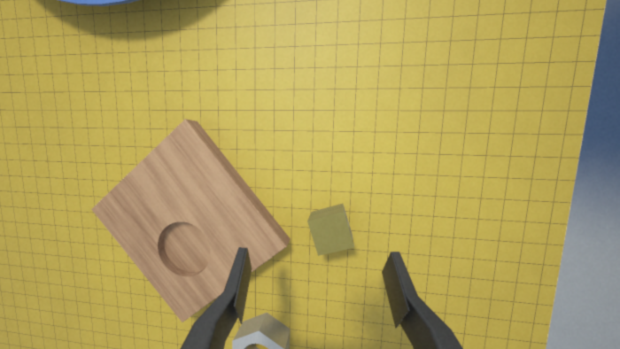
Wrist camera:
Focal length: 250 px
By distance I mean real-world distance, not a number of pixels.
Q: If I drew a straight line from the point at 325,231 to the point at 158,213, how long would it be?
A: About 4.8 in.
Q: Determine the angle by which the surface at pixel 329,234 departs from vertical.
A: About 90°.
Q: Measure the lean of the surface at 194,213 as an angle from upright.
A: About 90°.
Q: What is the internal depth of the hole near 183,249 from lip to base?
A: About 0.3 in.
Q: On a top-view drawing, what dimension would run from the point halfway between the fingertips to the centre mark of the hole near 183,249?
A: About 4.0 in.
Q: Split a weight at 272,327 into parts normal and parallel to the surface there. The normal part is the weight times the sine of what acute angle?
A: About 0°.
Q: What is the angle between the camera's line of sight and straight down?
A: About 9°.
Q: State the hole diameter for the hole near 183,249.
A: About 1.6 in.
